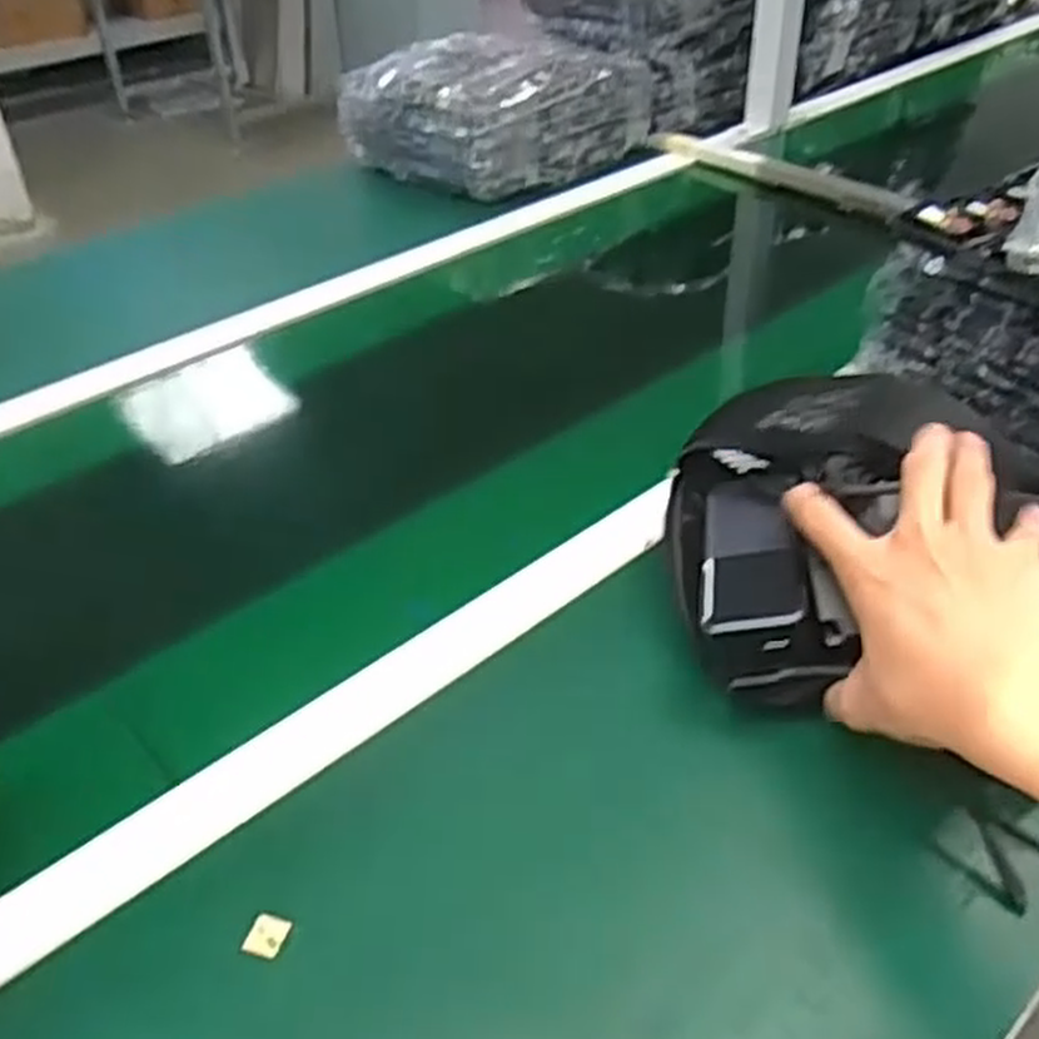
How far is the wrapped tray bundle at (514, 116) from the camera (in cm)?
121.5
